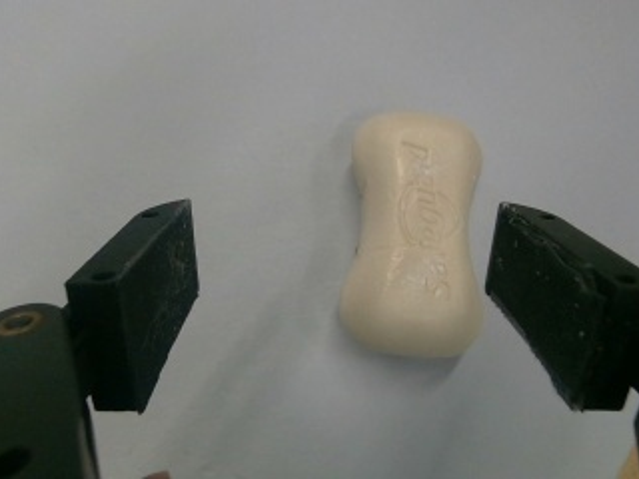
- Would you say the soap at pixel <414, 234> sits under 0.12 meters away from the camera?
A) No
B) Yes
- A) No
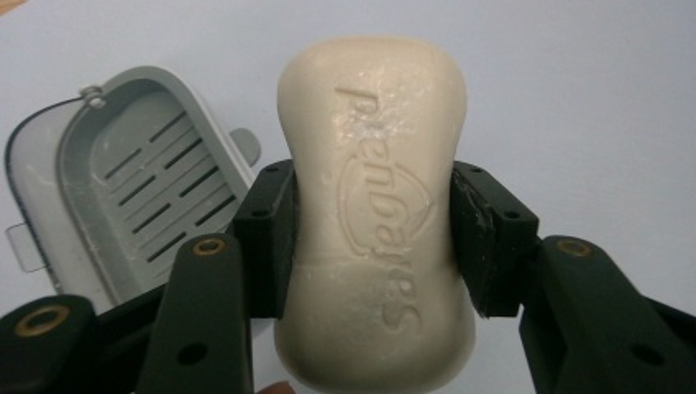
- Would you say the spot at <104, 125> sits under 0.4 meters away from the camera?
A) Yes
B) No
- A) Yes
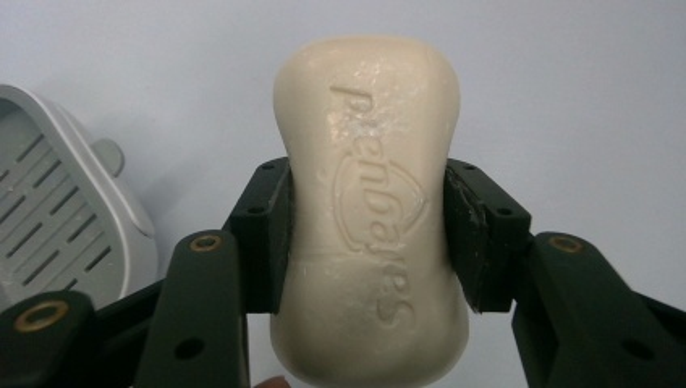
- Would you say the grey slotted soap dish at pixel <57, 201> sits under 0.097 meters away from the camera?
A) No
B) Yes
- A) No
